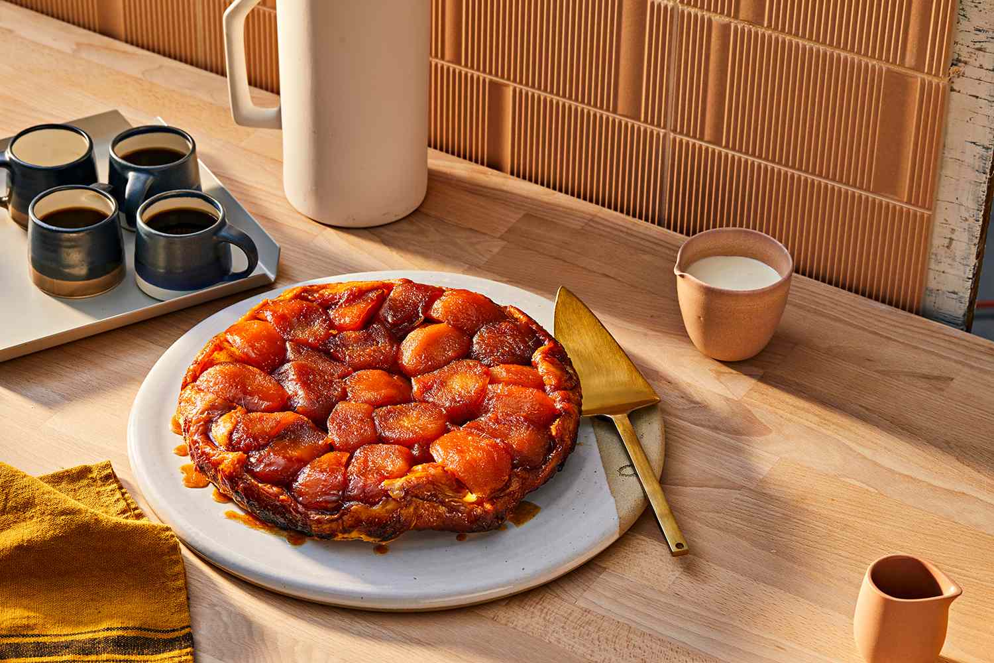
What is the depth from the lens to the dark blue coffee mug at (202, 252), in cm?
187.2
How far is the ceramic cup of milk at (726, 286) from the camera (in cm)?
183.7
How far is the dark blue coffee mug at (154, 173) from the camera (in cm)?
193.7
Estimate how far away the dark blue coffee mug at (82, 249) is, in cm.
186.7
